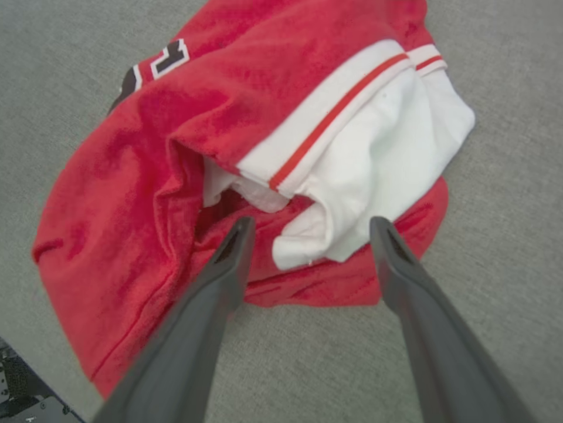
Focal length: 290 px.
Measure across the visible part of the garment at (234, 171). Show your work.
Real span ≈ 20.9 cm
Opposite edges: (34, 242), (457, 94)
Span in the image = √((457 - 34)² + (242 - 94)²) = 448 px
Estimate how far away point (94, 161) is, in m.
0.098
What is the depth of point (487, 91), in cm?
17.4
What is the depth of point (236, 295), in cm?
8.4
